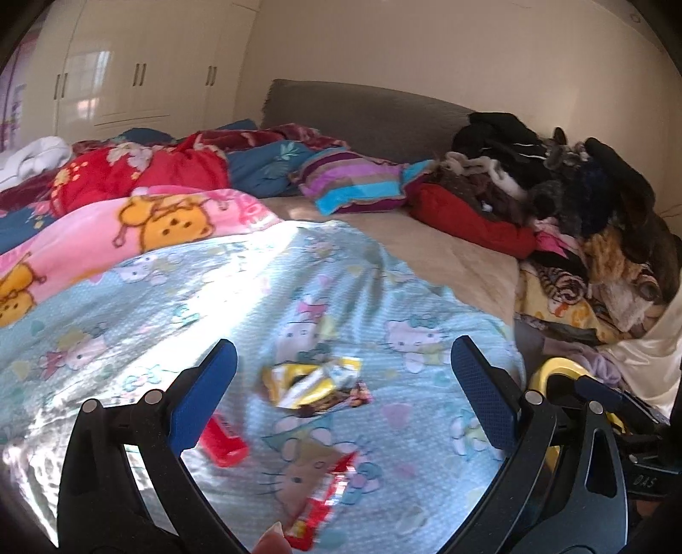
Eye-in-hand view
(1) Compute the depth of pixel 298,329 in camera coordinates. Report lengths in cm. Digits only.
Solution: 33.2
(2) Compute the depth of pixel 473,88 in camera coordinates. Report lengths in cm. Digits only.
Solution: 123.9
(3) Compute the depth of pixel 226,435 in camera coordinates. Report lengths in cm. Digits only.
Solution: 17.0
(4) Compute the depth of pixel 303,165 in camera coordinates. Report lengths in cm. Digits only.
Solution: 80.2
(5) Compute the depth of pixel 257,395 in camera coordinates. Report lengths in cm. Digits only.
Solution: 23.5
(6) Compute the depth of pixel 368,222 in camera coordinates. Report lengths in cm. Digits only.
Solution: 76.0
